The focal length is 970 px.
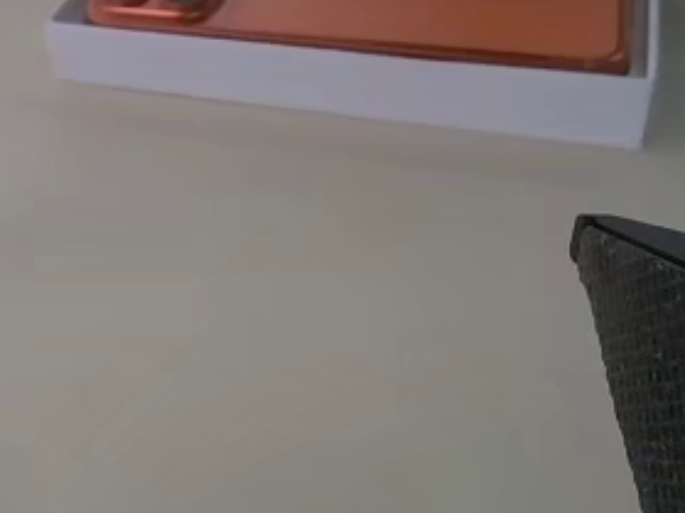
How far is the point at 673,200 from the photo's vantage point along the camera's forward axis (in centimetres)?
24.9

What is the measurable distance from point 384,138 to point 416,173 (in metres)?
0.018

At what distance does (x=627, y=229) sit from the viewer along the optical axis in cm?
9.7

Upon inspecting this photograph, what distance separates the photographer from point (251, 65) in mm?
277

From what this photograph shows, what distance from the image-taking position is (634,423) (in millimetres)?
100

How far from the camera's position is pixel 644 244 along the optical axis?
0.092 m

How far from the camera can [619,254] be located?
97 mm

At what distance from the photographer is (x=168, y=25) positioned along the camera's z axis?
0.286 meters

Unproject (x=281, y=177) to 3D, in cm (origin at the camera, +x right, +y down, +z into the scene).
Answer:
(-1.7, -2.1, 25.9)

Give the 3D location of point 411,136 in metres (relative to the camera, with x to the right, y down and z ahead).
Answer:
(0.018, -0.034, 0.273)

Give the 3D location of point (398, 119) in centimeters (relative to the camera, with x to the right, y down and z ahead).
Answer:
(1.5, -3.9, 27.7)

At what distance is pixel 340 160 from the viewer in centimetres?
26.5

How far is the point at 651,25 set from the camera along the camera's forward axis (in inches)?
10.82
